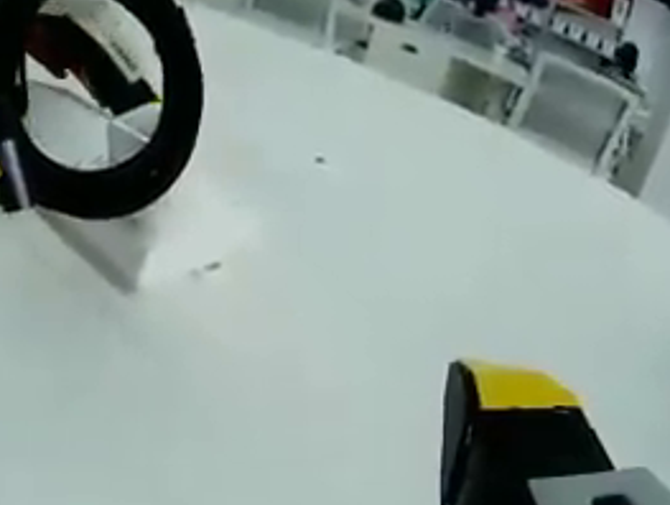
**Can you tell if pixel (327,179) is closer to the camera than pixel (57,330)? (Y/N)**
N.

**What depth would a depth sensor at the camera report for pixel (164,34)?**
About 19.2 centimeters.

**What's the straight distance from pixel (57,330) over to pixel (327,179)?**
About 29.7 centimeters.

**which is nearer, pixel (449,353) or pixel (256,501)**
Pixel (256,501).

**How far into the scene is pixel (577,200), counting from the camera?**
About 74.0 centimeters.

